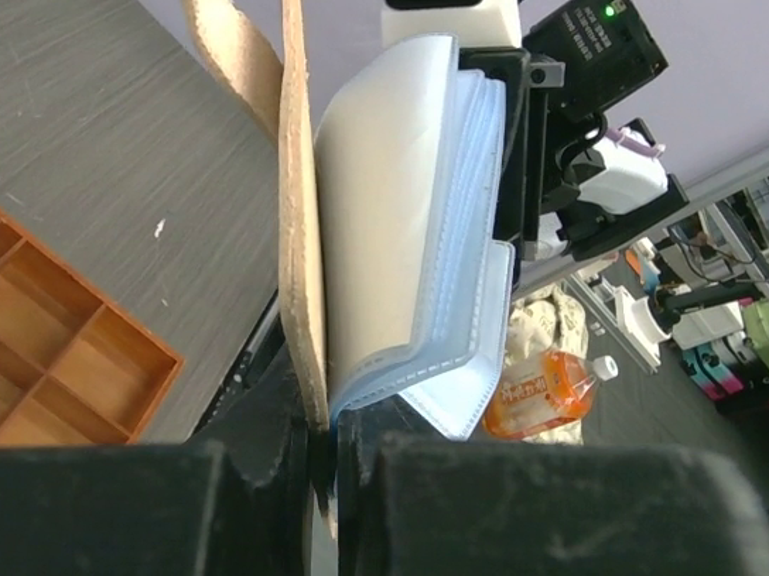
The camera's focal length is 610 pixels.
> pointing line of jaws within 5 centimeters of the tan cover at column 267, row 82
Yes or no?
no
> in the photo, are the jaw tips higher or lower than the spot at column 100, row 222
lower
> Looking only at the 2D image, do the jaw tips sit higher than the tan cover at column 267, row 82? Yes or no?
no
